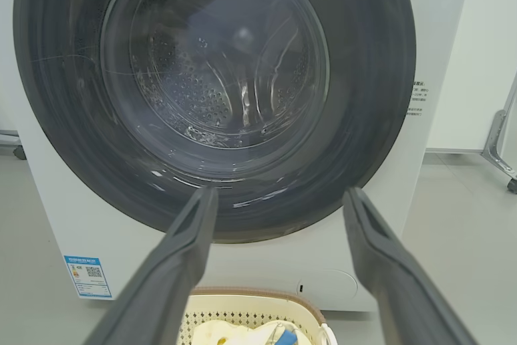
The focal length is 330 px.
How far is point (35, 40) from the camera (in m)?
0.383
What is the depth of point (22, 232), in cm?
82.6
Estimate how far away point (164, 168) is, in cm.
48.7
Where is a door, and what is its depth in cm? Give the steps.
Position in the image: (380, 82)
Opposite edges: (21, 79), (413, 79)
Apparent span = 413 - 21 = 392 px
Real span ≈ 47.4 cm
Distance = focal length × real span / apparent span = 330 × 47.4 / 392 = 39.9 cm
